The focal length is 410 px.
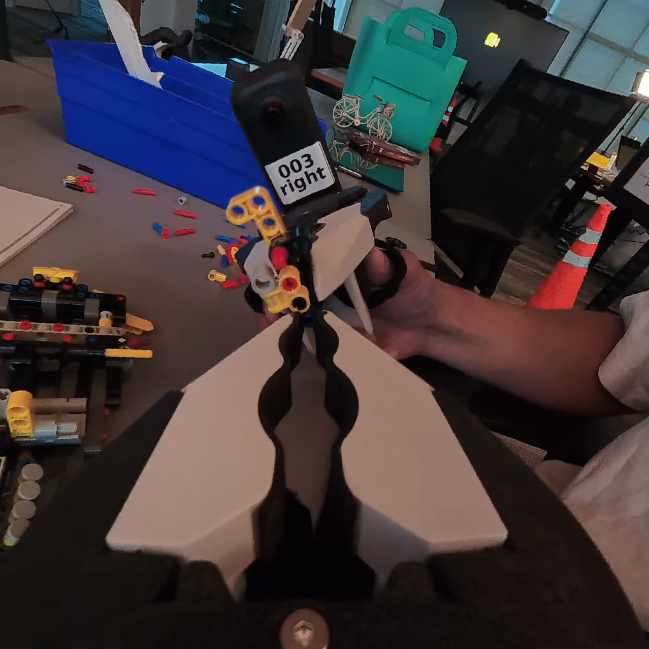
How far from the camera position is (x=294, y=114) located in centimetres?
25.5

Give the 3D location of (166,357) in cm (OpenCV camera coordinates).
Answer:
(-11.2, 2.4, 28.5)

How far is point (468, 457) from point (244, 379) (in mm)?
53

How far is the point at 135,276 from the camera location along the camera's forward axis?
34.7 cm

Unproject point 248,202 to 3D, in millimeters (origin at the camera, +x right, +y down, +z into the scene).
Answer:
(-25, -39, 136)

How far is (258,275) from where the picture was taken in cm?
13.7

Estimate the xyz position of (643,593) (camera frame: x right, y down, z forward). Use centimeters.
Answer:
(17.8, 15.1, 22.3)

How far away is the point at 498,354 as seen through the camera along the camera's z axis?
35.3cm

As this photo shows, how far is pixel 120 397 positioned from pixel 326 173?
7.61 inches

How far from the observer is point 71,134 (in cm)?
49.8

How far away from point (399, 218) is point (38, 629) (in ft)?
2.43

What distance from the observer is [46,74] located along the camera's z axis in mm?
686

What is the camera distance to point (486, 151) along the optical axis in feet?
4.25

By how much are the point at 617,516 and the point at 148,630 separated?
30.9 centimetres

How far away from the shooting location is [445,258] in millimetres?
1287

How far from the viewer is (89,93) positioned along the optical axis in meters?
0.46

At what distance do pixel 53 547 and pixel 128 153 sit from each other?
1.749 ft
